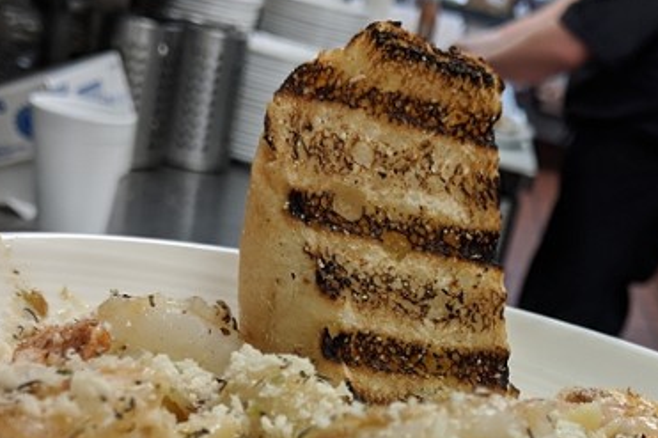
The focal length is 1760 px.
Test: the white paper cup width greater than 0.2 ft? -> yes
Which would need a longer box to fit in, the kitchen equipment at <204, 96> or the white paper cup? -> the kitchen equipment
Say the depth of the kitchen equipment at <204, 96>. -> roughly 5.7 ft
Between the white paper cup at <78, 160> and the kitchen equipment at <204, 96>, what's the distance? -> roughly 1.2 ft
